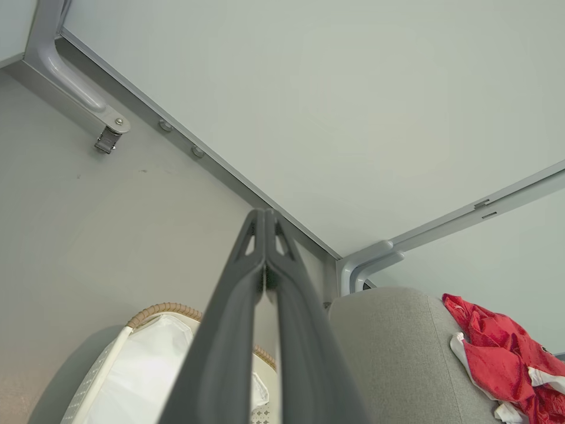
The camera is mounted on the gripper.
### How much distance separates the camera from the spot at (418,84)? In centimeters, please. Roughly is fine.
61cm

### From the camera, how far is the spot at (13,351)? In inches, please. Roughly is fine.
13in

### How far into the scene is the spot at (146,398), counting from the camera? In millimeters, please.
376mm

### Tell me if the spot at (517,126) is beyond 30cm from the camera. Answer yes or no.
Yes

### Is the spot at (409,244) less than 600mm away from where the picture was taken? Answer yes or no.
No

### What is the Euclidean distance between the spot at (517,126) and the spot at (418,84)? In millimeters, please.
244mm

